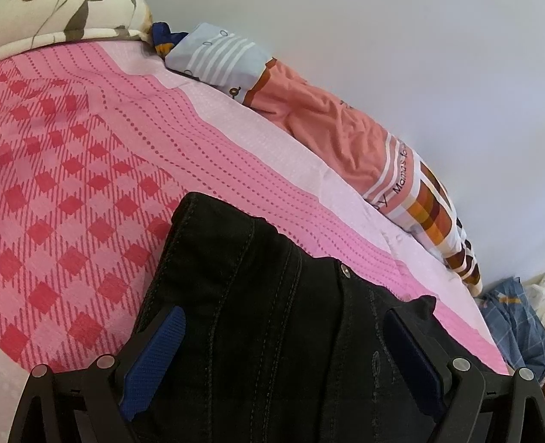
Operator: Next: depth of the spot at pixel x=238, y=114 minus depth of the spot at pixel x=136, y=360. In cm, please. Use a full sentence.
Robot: The depth of the spot at pixel x=238, y=114 minus the depth of the spot at pixel x=136, y=360 comes out to 28.6 cm.
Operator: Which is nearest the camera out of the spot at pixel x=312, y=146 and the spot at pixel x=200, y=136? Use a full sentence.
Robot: The nearer to the camera, of the spot at pixel x=312, y=146 and the spot at pixel x=200, y=136, is the spot at pixel x=200, y=136.
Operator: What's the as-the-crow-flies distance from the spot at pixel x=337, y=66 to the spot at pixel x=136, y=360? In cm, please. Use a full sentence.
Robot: The real-world distance between the spot at pixel x=337, y=66 and the spot at pixel x=136, y=360 is approximately 58.5 cm.
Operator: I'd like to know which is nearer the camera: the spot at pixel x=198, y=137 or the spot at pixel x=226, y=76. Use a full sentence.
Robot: The nearer to the camera, of the spot at pixel x=198, y=137 and the spot at pixel x=226, y=76, is the spot at pixel x=198, y=137.
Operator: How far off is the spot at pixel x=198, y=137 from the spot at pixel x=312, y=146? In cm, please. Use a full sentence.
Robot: The vector from the spot at pixel x=312, y=146 to the spot at pixel x=198, y=137 has a length of 23.2 cm.
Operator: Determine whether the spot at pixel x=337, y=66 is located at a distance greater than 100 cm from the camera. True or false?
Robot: False
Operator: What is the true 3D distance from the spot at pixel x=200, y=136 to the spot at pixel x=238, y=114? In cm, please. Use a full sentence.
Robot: The actual distance between the spot at pixel x=200, y=136 and the spot at pixel x=238, y=114 is close to 12.0 cm.
